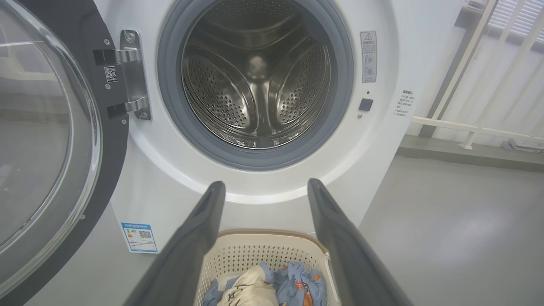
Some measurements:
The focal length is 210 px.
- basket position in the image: (259, 252)
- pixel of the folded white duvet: can't see any folded white duvet
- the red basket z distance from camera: not in view
